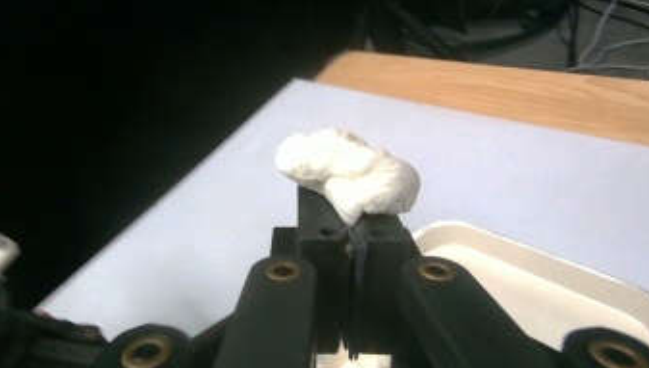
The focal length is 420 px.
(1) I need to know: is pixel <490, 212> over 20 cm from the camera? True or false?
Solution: True
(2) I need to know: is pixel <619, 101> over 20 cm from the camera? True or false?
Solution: True
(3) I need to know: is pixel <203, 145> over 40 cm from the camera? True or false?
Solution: True
